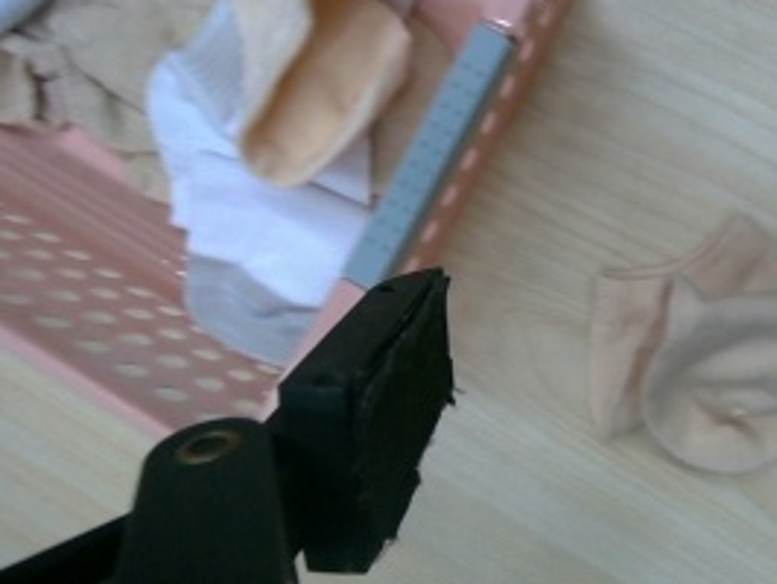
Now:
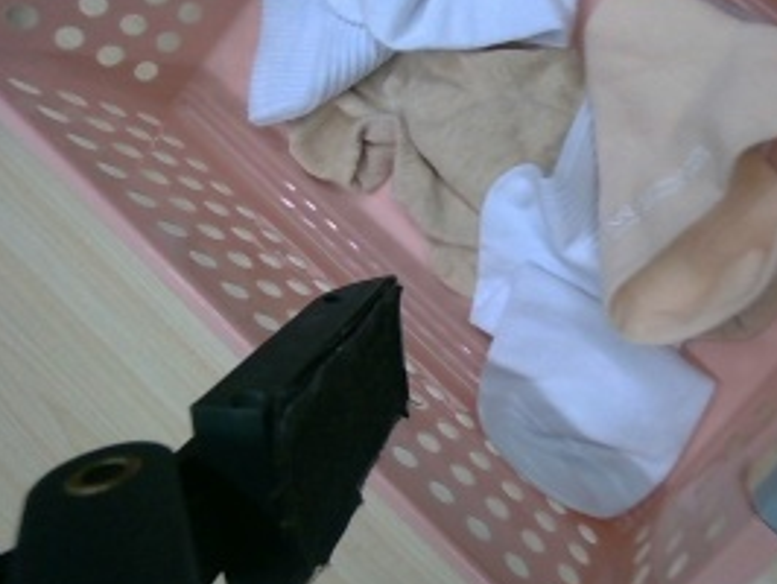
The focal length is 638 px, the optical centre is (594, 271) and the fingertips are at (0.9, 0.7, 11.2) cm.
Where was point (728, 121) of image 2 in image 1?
out of view
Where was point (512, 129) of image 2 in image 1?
[165, 32]
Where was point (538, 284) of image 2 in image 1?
[216, 168]
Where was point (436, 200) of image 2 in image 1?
[113, 114]
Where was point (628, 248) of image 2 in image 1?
[255, 97]
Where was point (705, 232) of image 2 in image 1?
[335, 73]
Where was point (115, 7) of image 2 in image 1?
out of view
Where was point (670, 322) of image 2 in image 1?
[311, 159]
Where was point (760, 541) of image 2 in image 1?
[343, 295]
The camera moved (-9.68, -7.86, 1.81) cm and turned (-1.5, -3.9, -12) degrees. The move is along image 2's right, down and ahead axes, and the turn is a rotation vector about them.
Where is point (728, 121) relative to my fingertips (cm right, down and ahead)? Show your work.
Same point in image 1: out of view, so can't triangulate
Depth by eye: about 18.7 cm
Right of the camera = (x - centre x) * depth / focal length = (728 - 594) * 18.7 / 638 = 3.9 cm
Down from the camera = (y - centre y) * depth / focal length = (121 - 271) * 18.7 / 638 = -4.4 cm
From the fingertips = (right, down, depth) - fingertips = (3.9, -4.4, 18.7) - (0.9, 0.7, 11.2) = (3.0, -5.1, 7.5) cm
Between the fingers? no
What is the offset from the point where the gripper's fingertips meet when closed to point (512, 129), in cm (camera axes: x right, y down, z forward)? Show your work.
Same point in image 1: (165, 32)
Lens distortion: small
Corrected for the turn = (165, 32) rotated by (1.5, 3.9, 12) degrees = (279, -55)
Disparity in x = 279 - 512 = -233 px
Pixels from centre = 279 - 594 = -315 px
Depth = (focal length * move right - pixels from centre * move ahead) / disparity = (638 * (-9.68) - (-315) * 1.81) / (-233) = (-6175.84 - (-570.15)) / (-233) = -5605.69 / (-233) = 24.1 cm
Right of the camera = (x - centre x) * depth / focal length = (512 - 594) * 24.1 / 638 = -3.1 cm
Down from the camera = (y - centre y) * depth / focal length = (129 - 271) * 24.1 / 638 = -5.4 cm
From the fingertips = (right, down, depth) - fingertips = (-3.1, -5.4, 24.1) - (0.9, 0.7, 11.2) = (-4.0, -6.1, 12.9) cm
Between the fingers? no
